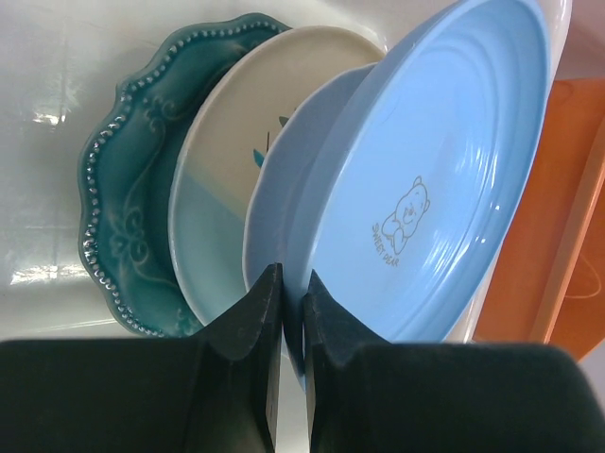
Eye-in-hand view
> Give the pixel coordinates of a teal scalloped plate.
128,208
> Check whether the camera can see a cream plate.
Yes
